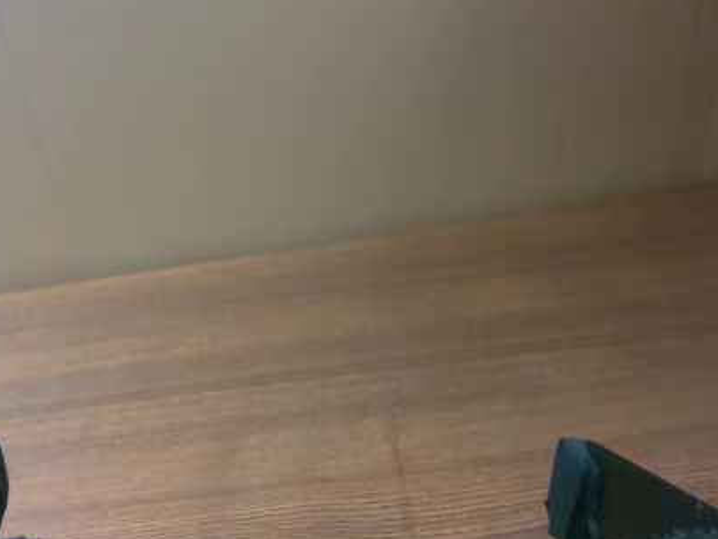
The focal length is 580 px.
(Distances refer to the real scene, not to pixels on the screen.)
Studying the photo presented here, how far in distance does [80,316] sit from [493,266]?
0.399 m

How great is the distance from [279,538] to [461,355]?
194 mm

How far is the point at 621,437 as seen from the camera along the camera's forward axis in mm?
353

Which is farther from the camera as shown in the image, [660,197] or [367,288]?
[660,197]

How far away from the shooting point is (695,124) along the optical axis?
66.5cm

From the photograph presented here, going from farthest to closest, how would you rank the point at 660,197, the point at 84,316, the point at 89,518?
the point at 660,197
the point at 84,316
the point at 89,518

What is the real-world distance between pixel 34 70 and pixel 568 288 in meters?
0.531

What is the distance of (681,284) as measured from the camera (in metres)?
0.499

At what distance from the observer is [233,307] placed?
0.527m

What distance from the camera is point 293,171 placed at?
610 mm

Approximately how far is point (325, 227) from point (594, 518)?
56.5cm

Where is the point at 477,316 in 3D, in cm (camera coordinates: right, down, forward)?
(9.4, 3.8, 48.1)

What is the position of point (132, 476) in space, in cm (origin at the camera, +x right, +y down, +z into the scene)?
(-14.2, 12.9, 34.7)

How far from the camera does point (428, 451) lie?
352mm

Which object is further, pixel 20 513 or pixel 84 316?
pixel 84 316

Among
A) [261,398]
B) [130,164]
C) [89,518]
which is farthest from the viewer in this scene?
[130,164]

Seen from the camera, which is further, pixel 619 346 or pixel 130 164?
pixel 130 164

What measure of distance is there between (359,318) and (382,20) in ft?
0.958

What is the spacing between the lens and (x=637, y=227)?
60.2 cm

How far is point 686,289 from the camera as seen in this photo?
0.490 meters

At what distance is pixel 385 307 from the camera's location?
0.505 m

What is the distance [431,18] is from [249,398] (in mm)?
401

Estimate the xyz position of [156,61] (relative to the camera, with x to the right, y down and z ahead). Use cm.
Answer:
(-19.7, -20.4, 53.6)
